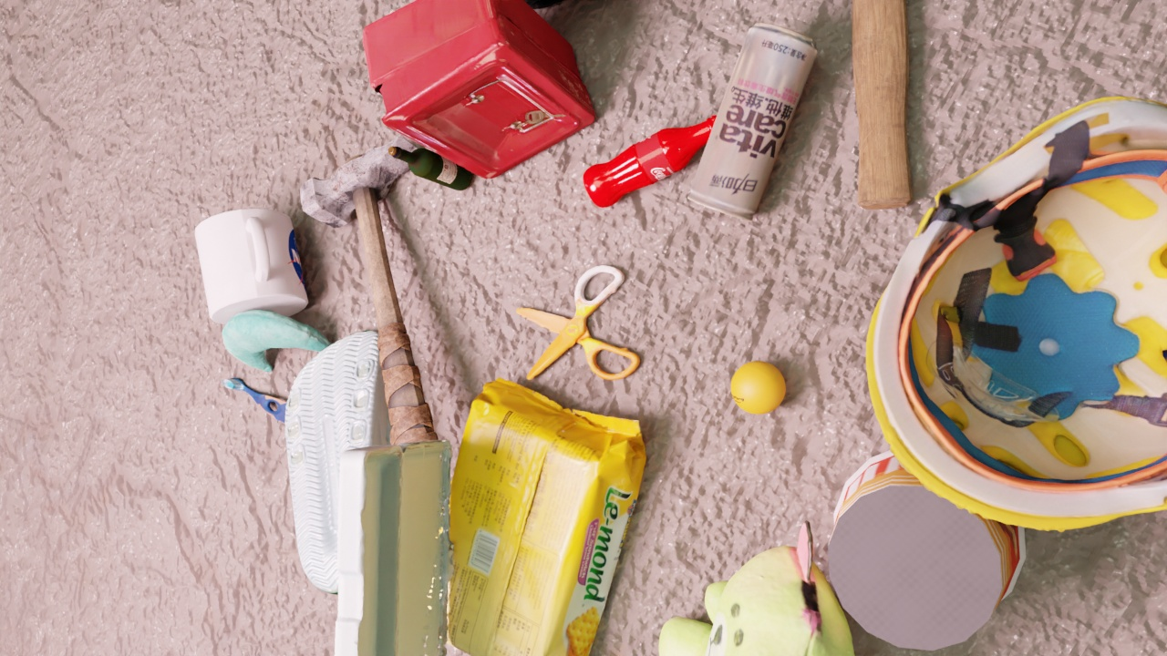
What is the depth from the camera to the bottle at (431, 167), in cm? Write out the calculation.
Edges: (389, 147), (470, 184)
True span parallel to the image plane ≈ 7.8 cm
Span in pixels = √((470 - 389)² + (184 - 147)²) = 89 px
Focal length ≈ 840 px
Distance = focal length × true span / span in pixels = 840 × 7.8 / 89 = 73.6 cm
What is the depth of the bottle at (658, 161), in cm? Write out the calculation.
Edges: (584, 186), (715, 118)
True span parallel to the image plane ≈ 11.9 cm
Span in pixels = √((715 - 584)² + (186 - 118)²) = 148 px
Distance = focal length × true span / span in pixels = 840 × 11.9 / 148 = 67.5 cm
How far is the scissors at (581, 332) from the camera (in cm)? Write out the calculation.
Edges: (533, 365), (639, 365)
True span parallel to the image plane ≈ 9.0 cm
Span in pixels = 639 - 533 = 106 px
Distance = focal length × true span / span in pixels = 840 × 9.0 / 106 = 71.3 cm
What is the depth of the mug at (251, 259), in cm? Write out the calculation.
Edges: (243, 209), (263, 310)
True span parallel to the image plane ≈ 10.1 cm
Span in pixels = √((263 - 243)² + (310 - 209)²) = 103 px
Distance = focal length × true span / span in pixels = 840 × 10.1 / 103 = 82.4 cm
